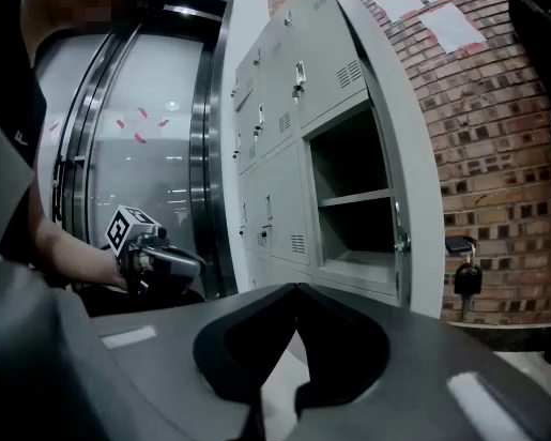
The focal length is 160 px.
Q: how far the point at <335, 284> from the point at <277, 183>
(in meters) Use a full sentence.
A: The segment joining the point at <335, 284> and the point at <277, 183> has a length of 0.415 m.
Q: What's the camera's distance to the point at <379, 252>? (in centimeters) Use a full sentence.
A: From the viewpoint of this photo, the point at <379, 252> is 48.8 cm away.
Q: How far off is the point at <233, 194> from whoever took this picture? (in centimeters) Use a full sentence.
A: The point at <233, 194> lies at roughly 100.0 cm from the camera.
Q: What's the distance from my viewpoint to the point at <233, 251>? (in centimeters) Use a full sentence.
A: Looking through the camera, the point at <233, 251> is about 98.2 cm away.
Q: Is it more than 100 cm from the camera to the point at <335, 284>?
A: no
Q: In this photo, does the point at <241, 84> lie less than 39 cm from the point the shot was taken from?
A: no
